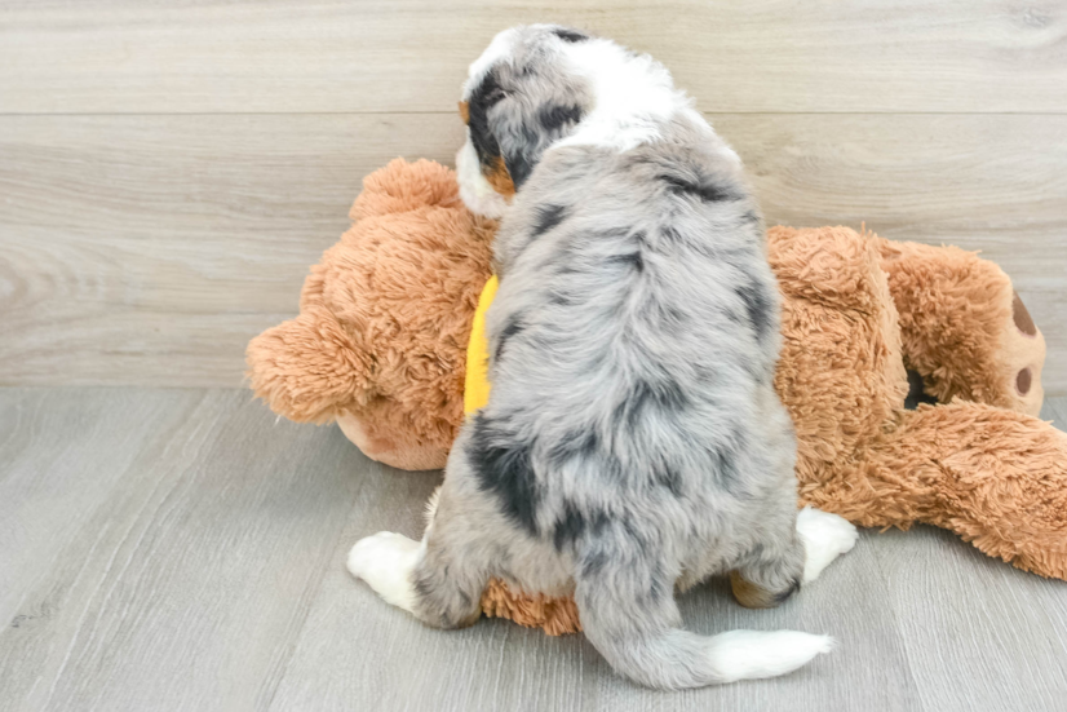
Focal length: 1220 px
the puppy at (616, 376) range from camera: 56 cm
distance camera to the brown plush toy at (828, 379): 68 cm
